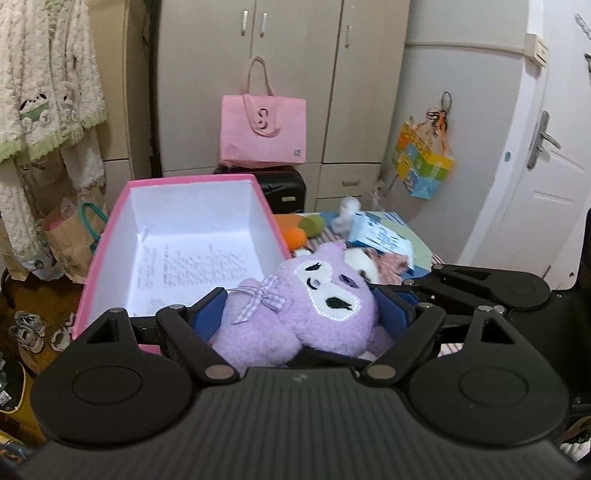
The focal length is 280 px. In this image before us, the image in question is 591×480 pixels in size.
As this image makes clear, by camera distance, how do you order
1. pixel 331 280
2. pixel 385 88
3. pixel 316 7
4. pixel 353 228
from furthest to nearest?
pixel 385 88 → pixel 316 7 → pixel 353 228 → pixel 331 280

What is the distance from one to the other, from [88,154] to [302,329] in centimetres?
119.7

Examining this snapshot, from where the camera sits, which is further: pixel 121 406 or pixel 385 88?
pixel 385 88

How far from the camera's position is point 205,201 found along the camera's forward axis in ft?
1.363

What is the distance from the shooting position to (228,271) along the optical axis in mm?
386

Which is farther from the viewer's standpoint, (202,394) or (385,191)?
(385,191)

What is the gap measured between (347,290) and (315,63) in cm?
106.4

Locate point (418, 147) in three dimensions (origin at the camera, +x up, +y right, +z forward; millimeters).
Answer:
(298, 446, 929)

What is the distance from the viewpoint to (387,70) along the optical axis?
105.8cm

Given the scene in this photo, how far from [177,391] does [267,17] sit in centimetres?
110.5

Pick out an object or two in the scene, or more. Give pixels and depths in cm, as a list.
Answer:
- blue-white pack [380, 236]: 44.7 cm
- white plush dog [364, 262]: 33.5 cm
- pink bag [263, 129]: 93.8 cm
- purple plush toy [313, 306]: 13.0 cm
- open pink box [122, 207]: 32.1 cm
- orange ball [293, 236]: 42.6 cm

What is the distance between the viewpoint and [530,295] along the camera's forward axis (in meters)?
0.115

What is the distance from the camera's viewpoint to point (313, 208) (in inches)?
53.40

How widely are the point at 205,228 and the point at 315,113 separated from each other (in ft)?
2.726

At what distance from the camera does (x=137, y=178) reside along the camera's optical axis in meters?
1.098

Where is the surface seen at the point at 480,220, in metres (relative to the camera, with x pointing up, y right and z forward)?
(0.024, 0.620, 0.794)

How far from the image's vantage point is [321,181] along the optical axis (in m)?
1.285

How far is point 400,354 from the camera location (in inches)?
2.66
